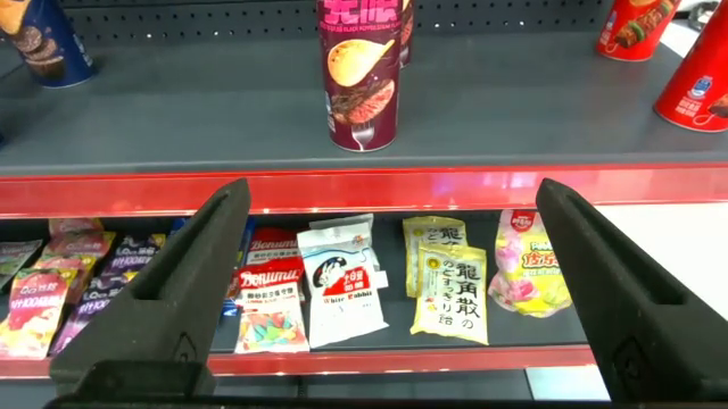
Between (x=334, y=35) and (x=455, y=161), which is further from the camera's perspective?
(x=455, y=161)

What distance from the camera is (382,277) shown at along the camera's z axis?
704 millimetres

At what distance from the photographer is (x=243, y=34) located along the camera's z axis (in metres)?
0.54

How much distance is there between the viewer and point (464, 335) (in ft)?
2.08

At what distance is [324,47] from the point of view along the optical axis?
286 mm

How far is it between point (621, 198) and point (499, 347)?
381 millimetres

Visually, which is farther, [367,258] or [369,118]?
[367,258]

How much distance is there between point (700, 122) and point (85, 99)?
65.3 centimetres

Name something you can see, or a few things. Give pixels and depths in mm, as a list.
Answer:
- maroon can (363,68): 286 mm

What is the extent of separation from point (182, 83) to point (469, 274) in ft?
1.85

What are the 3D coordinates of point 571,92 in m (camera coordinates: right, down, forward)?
(0.233, -0.127, 0.416)

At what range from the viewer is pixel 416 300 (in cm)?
68.4

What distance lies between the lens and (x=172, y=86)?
17.74 inches

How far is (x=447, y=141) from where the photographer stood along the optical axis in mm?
350

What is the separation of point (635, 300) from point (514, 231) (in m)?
0.55

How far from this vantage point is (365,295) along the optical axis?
26.65 inches

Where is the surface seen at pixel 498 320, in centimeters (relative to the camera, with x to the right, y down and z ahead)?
(24.4, 20.5, 67.1)
